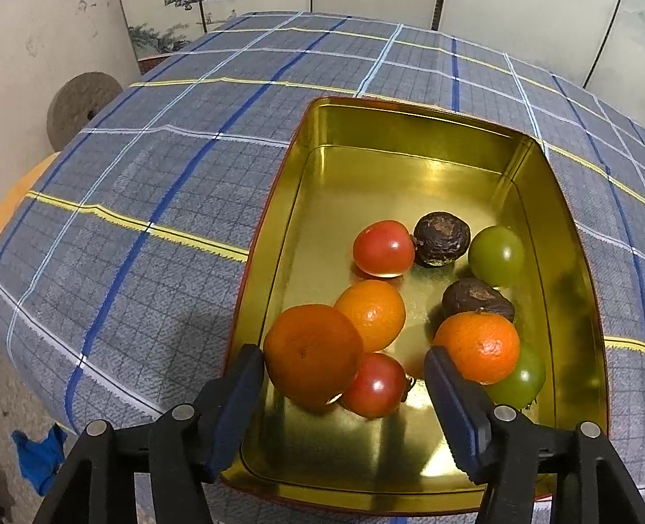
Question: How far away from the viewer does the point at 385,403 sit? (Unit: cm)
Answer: 12.6 cm

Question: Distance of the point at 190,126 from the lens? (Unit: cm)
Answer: 27.4 cm

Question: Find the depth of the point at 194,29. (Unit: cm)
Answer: 102.5 cm

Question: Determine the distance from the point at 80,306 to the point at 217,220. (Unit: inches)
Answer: 4.8 in

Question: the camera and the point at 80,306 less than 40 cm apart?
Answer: yes

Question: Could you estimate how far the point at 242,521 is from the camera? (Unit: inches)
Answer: 4.5 in

